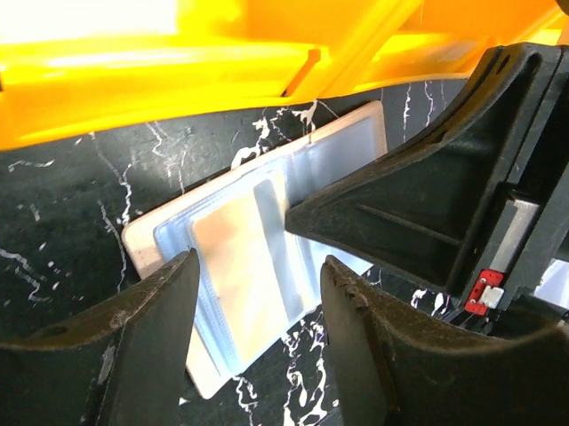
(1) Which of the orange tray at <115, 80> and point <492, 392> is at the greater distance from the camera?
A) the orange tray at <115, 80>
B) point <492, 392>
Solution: A
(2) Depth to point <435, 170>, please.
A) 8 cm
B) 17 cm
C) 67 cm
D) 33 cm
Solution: B
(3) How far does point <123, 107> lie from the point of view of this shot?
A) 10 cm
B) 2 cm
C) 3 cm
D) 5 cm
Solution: A
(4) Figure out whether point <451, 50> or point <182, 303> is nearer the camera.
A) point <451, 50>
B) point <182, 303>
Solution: B
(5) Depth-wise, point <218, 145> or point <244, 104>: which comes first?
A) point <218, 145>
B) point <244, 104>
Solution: B
